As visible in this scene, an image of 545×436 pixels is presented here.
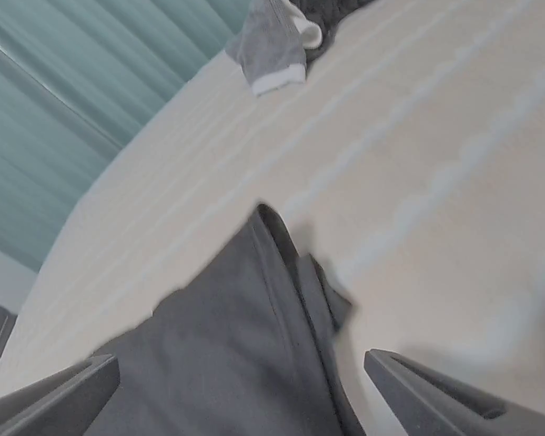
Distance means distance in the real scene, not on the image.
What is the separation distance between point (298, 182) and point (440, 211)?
116 mm

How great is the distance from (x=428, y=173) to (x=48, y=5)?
187.7 centimetres

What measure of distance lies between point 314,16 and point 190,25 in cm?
128.1

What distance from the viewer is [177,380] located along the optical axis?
16.1cm

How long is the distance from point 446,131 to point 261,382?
0.19 m

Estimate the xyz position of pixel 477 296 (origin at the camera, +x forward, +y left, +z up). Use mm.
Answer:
(104, -90, -33)

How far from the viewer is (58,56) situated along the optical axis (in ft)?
3.69

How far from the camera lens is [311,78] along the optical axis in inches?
12.95

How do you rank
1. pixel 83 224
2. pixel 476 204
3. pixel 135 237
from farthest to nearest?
pixel 83 224
pixel 135 237
pixel 476 204

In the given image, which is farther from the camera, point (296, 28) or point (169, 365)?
point (296, 28)

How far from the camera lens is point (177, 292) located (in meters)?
0.22

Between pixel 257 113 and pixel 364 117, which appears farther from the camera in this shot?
pixel 257 113

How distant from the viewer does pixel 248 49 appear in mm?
384

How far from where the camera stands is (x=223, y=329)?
0.16m

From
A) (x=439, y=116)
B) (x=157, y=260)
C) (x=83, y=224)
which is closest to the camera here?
(x=439, y=116)

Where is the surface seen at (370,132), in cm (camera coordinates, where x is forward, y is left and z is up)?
(20.7, -7.8, 6.6)

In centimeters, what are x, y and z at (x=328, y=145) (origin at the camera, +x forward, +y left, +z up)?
(23.1, -4.9, 6.2)

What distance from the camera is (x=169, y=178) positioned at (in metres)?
0.44

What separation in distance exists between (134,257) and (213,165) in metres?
0.17

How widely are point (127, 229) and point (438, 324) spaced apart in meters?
0.46

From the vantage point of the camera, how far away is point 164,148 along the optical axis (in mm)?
601

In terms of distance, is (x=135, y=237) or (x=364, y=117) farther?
(x=135, y=237)

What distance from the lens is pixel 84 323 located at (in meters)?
0.33
